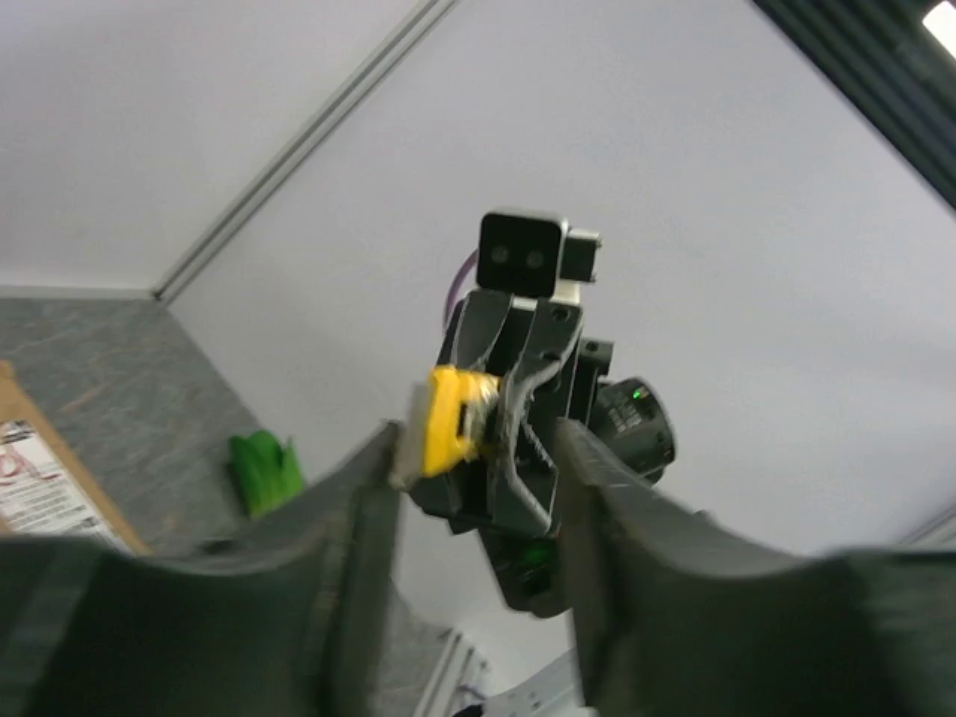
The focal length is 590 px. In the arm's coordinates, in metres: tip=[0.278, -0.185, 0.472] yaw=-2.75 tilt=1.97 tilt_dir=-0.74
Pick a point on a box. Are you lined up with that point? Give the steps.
Box: at (51, 496)
Going straight down, the gripper lands at: (478, 436)
Offset right in the image ≈ -0.102 m
Offset up in the image ≈ 0.181 m (as if seen from straight overhead; perspective puts the point's pixel below the landing spot)
Image right, in the arm's axes = (cos(yaw), sin(yaw)) = (cos(-2.75), sin(-2.75)) = (-0.924, -0.382)
Image up, in the arm's axes = (-sin(yaw), cos(yaw)) = (0.382, -0.924)
Move = offset right × image right + offset up × image up = -0.102 × (-0.924, -0.382) + 0.181 × (0.382, -0.924) = (0.163, -0.128) m
New position = tip + move = (0.278, -0.185) + (0.163, -0.128) = (0.441, -0.313) m
Length of the move = √(0.163² + (-0.128)²) = 0.207 m
Lined up (within 0.02 m)? 0.207 ≥ 0.02, so no
